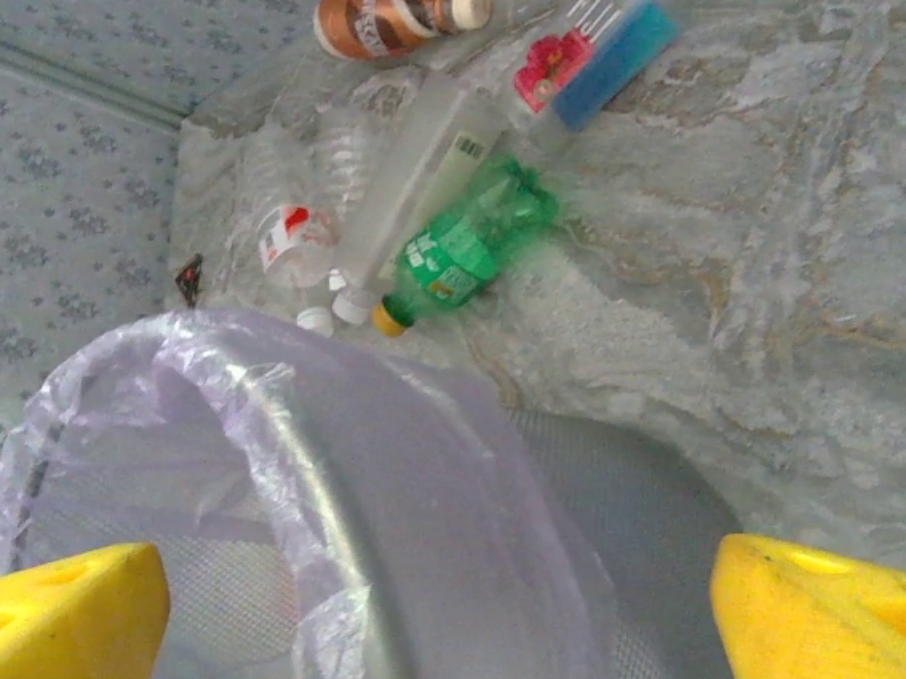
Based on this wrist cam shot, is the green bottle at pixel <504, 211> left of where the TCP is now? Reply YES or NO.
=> NO
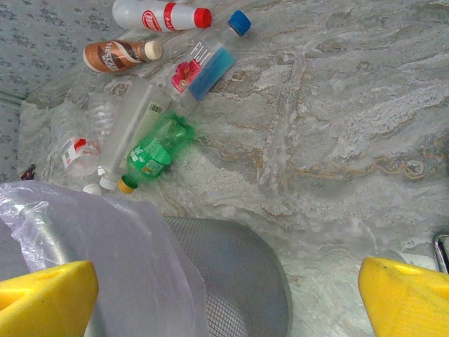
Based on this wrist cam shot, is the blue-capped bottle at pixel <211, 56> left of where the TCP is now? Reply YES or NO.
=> YES
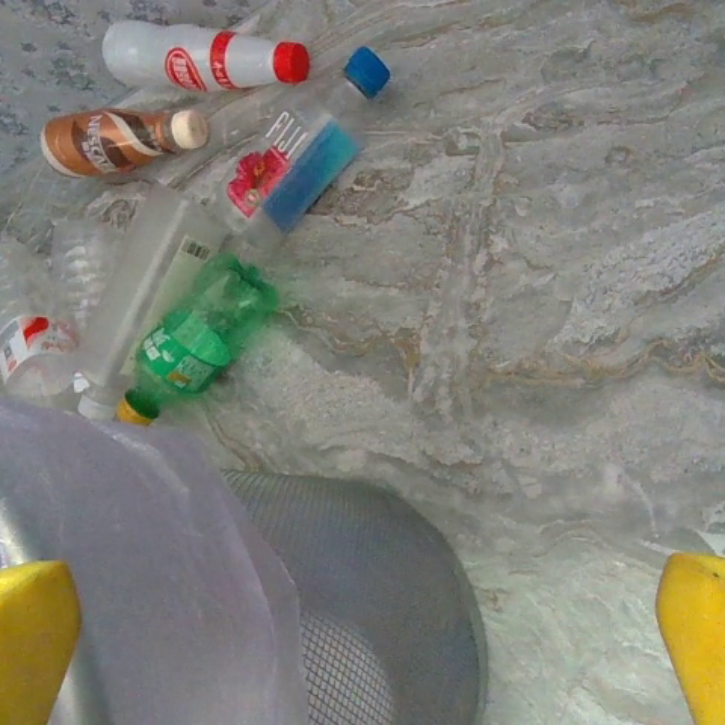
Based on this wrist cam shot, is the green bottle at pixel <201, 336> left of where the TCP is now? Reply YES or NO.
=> YES
